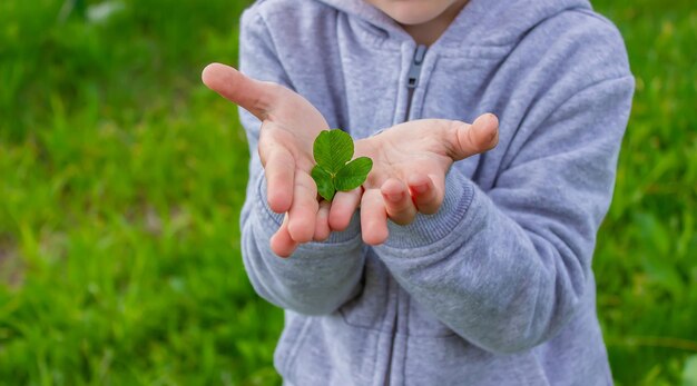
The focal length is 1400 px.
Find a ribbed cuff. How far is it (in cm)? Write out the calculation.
Position in the image: (438, 220)
Edge pixels: (393, 248), (472, 186)
Span in the image = sqrt((472 - 393)^2 + (248 - 186)^2) = 100 px
Real span: about 6.9 cm
Distance = focal length * real span / span in the image = 1400 * 6.9 / 100 = 96.6 cm
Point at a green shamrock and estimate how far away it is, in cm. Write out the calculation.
Position in the image: (337, 164)
Edge pixels: (330, 130), (343, 190)
Span in the image = sqrt((343 - 330)^2 + (190 - 130)^2) = 61 px
Real span: about 4.1 cm
Distance = focal length * real span / span in the image = 1400 * 4.1 / 61 = 94.1 cm
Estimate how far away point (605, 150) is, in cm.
106.6
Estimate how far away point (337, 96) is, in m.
1.135
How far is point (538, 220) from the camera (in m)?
1.050
